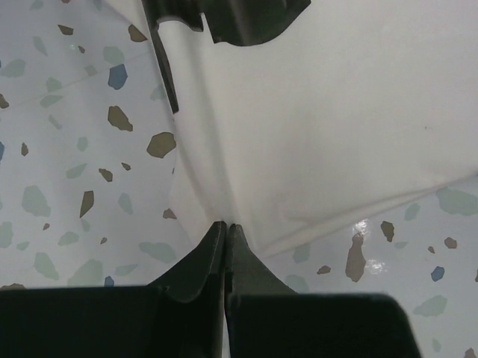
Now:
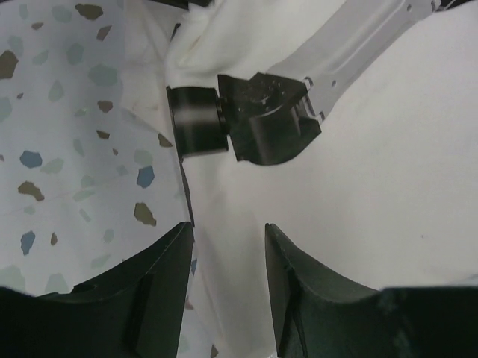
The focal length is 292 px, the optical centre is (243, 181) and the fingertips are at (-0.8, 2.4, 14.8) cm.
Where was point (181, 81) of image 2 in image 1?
out of view
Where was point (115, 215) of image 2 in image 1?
[87, 121]
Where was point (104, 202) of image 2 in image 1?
[75, 107]
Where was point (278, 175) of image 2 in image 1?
[261, 60]
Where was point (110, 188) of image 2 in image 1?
[80, 91]
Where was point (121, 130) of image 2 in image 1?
[86, 23]
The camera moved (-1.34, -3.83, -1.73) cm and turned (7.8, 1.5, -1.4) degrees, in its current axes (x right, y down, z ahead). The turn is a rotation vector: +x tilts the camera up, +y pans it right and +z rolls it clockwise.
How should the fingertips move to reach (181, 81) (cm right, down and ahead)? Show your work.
Match in image 1: out of view, so can't triangulate
Depth ≈ 16.4 cm
Right of the camera = (x − centre x) × depth / focal length = (181 − 243) × 16.4 / 292 = -3.5 cm
Down from the camera = (y − centre y) × depth / focal length = (81 − 181) × 16.4 / 292 = -5.6 cm
Offset = (right, down, depth) − fingertips = (-3.5, -5.6, 16.4) − (-0.8, 2.4, 14.8) = (-2.7, -8.0, 1.6) cm
Is that point where the fingertips would close? no
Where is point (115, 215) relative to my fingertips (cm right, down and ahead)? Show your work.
Match in image 1: (87, 121)
Lens distortion: small
Without the rotation = (87, 121) rotated by (-7.8, -1.5, 1.4) degrees = (81, 157)
Parallax in y = 157 − 215 = -58 px
Pixels from centre = 157 − 181 = -24 px
Depth = (focal length × move down − pixels from centre × move ahead) / parallax = (292 × (-3.83) − (-24) × (-1.73)) / (-58) = (-1118.36 − 41.52) / (-58) = -1159.88 / (-58) = 20.0 cm
Right of the camera = (x − centre x) × depth / focal length = (115 − 243) × 20.0 / 292 = -8.8 cm
Down from the camera = (y − centre y) × depth / focal length = (215 − 181) × 20.0 / 292 = 2.3 cm
Offset = (right, down, depth) − fingertips = (-8.8, 2.3, 20.0) − (-0.8, 2.4, 14.8) = (-8.0, -0.1, 5.2) cm
Is that point where the fingertips would close? no
